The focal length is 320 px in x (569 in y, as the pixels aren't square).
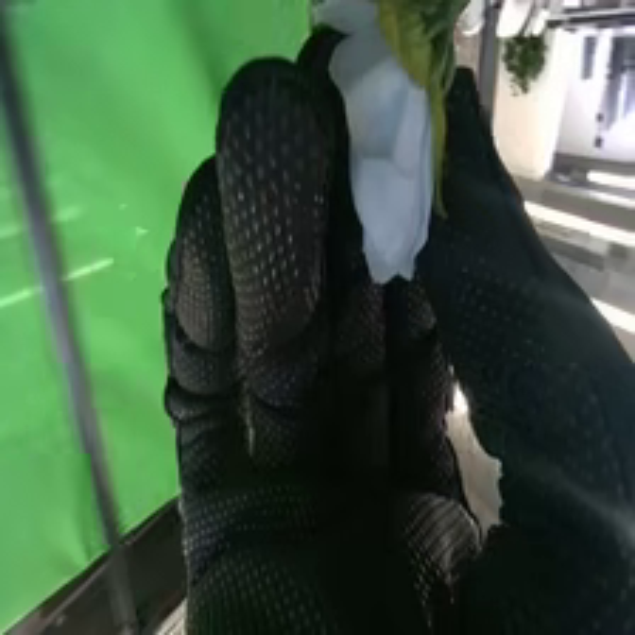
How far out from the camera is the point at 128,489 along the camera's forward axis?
1.180m

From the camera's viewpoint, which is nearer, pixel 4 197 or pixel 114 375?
pixel 4 197

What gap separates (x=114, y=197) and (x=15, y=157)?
0.734 feet

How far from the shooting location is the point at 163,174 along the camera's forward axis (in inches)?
40.74

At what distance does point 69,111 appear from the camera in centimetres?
88.5

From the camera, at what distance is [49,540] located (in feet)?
3.442

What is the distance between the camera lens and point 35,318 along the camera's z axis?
93.2 cm

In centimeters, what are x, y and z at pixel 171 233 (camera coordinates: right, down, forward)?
(-50.7, -15.6, 108.3)

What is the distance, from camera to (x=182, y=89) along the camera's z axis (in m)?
1.020

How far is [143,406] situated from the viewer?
1151mm

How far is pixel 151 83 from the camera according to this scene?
972mm

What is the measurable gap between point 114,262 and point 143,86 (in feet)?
1.060

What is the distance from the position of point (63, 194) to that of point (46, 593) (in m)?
0.757

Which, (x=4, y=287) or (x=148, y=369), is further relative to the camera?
(x=148, y=369)

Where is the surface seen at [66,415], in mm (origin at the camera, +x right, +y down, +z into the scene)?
(-821, 181, 1024)

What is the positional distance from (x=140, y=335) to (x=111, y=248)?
0.189 m
